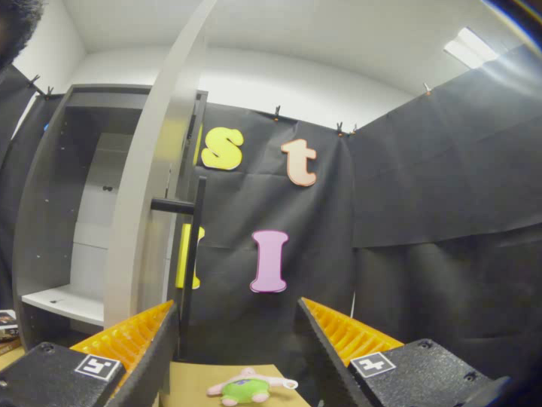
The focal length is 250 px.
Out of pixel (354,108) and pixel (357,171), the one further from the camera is pixel (354,108).
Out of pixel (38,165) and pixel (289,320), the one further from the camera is pixel (289,320).
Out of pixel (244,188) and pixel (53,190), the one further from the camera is pixel (244,188).
